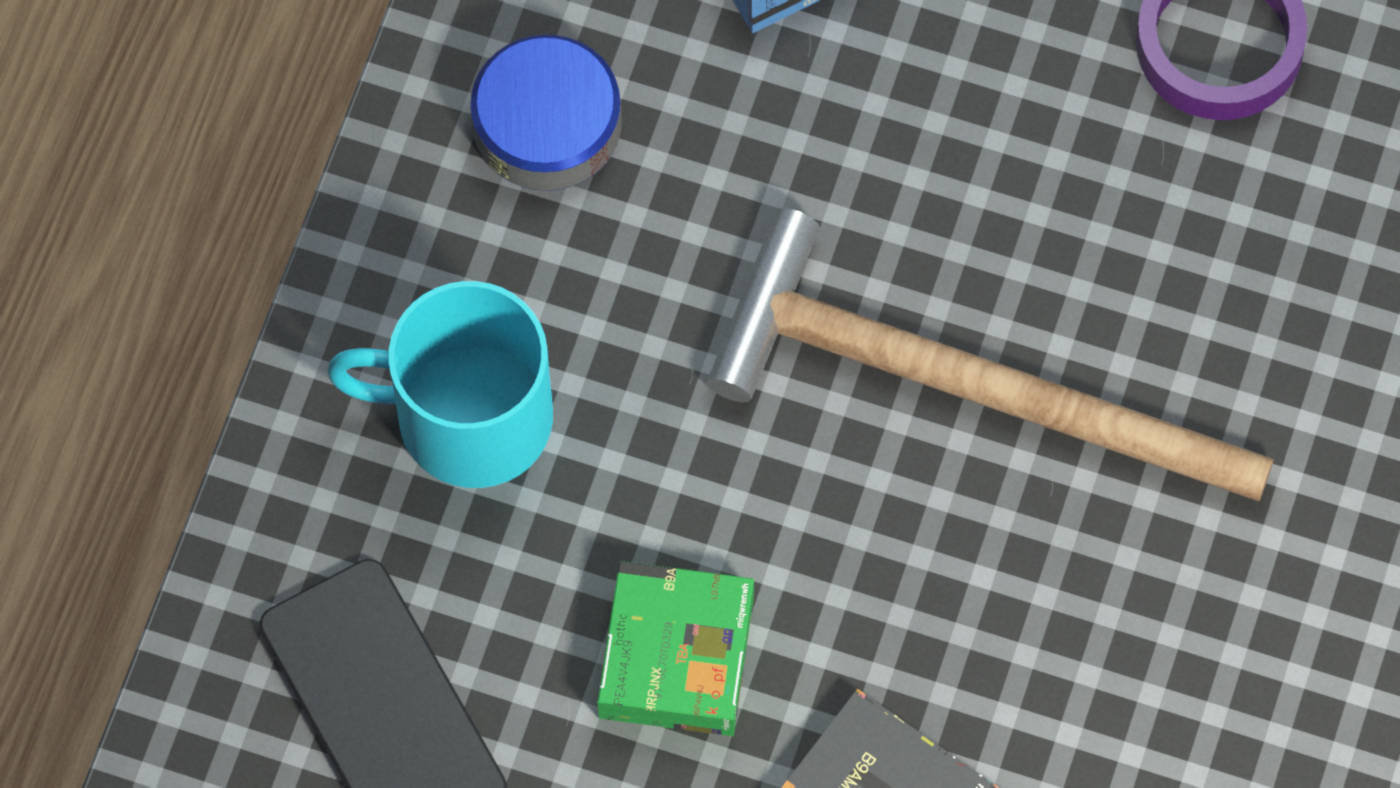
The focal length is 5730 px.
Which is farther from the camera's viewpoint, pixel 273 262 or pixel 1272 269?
pixel 273 262

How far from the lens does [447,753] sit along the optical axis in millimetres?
3125

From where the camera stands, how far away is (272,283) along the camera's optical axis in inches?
159.87

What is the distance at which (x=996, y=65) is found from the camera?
327.9cm

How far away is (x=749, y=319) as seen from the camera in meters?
3.196

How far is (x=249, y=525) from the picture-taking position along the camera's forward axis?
3183mm

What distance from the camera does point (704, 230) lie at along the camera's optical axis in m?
3.244

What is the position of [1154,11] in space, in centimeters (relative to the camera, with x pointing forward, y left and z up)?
(326.3, -25.9, 21.8)

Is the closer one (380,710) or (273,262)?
(380,710)

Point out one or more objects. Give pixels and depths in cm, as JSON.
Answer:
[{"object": "hammer", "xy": [950, 370], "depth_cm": 318.5}, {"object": "can", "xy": [546, 112], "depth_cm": 323.3}]

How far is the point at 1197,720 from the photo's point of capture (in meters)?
3.136

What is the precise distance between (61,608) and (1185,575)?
3.538ft

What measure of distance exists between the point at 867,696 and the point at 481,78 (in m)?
0.422

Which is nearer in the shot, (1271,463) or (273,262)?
(1271,463)

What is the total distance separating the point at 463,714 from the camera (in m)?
3.133

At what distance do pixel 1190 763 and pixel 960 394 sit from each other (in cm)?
24.4

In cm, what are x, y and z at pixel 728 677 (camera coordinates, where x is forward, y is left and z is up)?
(311.6, -1.6, -15.4)

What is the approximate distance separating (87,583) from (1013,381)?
1009 millimetres
